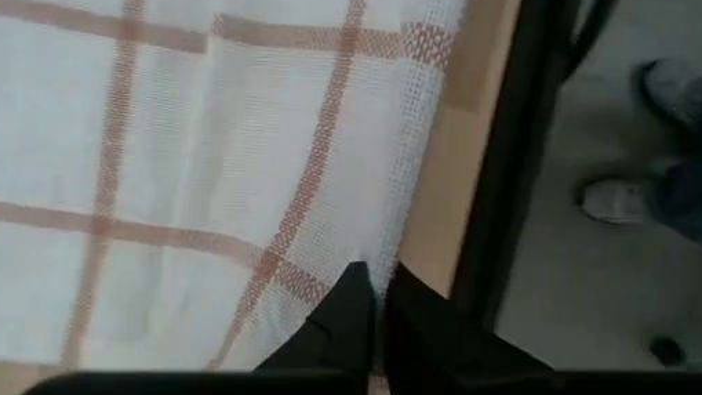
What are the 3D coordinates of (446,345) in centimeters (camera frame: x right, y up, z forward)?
(1.4, -2.2, 6.6)

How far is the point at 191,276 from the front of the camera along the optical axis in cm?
15.2

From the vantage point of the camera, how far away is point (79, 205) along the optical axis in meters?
0.153

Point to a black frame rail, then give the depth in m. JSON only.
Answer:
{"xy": [520, 137], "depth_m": 0.163}

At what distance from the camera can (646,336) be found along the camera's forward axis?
3.061 feet

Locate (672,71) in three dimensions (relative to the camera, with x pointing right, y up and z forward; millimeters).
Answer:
(587, 230, 833)

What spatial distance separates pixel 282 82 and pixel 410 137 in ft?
0.189

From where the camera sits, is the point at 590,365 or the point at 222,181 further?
the point at 590,365

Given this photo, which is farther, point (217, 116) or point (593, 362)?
point (593, 362)

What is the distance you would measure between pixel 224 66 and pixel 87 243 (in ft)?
0.260

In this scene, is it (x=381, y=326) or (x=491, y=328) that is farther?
(x=491, y=328)

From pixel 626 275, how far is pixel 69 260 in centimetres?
101.4

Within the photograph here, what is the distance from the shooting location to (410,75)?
9.9 cm

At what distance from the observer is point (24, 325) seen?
0.158 m

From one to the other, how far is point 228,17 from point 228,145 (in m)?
0.041

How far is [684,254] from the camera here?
915 millimetres

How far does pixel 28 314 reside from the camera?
6.22 inches

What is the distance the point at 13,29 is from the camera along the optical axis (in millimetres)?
144
